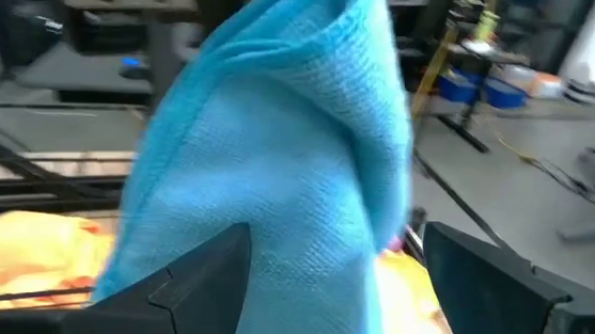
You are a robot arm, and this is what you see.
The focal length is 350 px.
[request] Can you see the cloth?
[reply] Yep
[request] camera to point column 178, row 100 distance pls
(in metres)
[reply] 0.111
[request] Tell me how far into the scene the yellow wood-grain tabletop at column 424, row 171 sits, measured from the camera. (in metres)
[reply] Yellow wood-grain tabletop not found
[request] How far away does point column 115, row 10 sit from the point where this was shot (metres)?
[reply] 0.145
